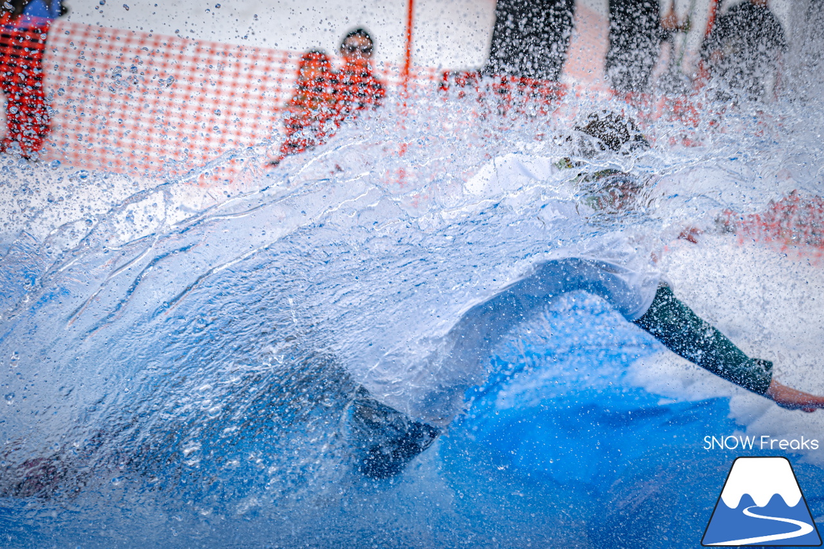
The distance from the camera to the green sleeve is 137 centimeters.
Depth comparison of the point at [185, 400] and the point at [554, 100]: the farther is the point at [554, 100].
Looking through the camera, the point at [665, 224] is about 133 centimeters away.
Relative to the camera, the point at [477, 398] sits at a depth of 127 centimeters.
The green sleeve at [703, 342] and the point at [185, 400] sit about 140 centimeters from each other.
